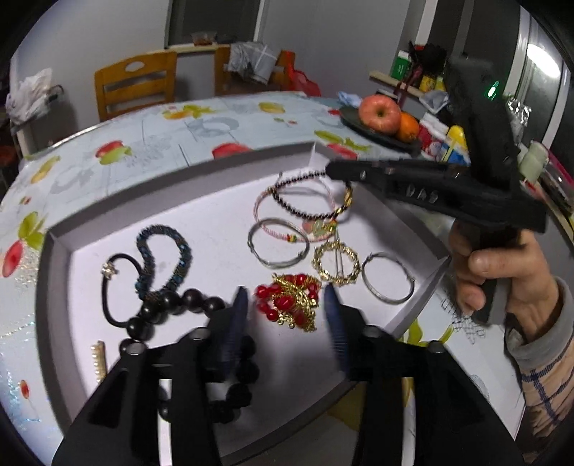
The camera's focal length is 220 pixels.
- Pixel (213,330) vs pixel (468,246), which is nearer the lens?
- Pixel (213,330)
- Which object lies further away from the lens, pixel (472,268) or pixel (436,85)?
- Pixel (436,85)
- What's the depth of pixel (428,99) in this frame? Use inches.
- ~16.3 in
